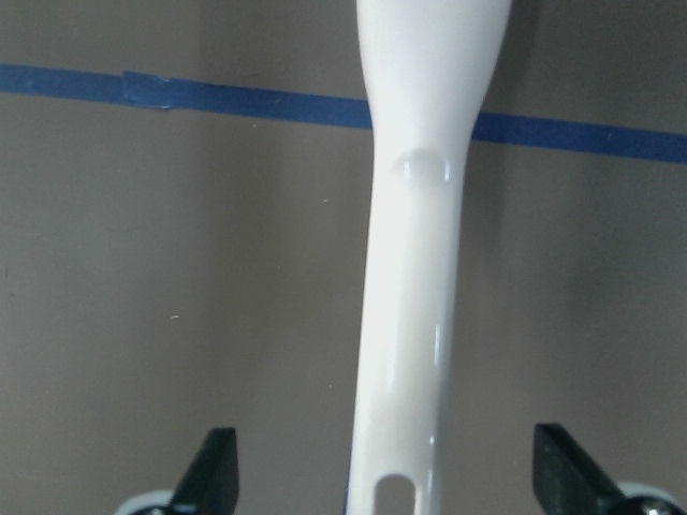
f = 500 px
Query: I want to know how far the spot at [522, 361] is from the camera. Measure in centimeters.
Result: About 20.5 centimeters.
Query: Need depth of the spot at [469, 274] from the camera. Measure in centimeters.
Result: Maybe 19.4 centimeters.
Query: depth of the spot at [289, 363]
Measure in centimeters.
Result: Somewhere near 21.1 centimeters.
Query: Please report the distance between the lens and the spot at [311, 93]. Measure in centimeters.
Result: It's 17.7 centimeters away.
Query: So how far away from us is the spot at [510, 436] in this picture? Measure in centimeters.
Result: About 21.6 centimeters.
Query: Please report the distance between the lens and the spot at [447, 107]. Measure in centimeters.
Result: I'd estimate 12.4 centimeters.
Query: How far is the spot at [213, 187] away from the spot at [510, 436]? Measure in centimeters.
Result: roughly 16.3 centimeters
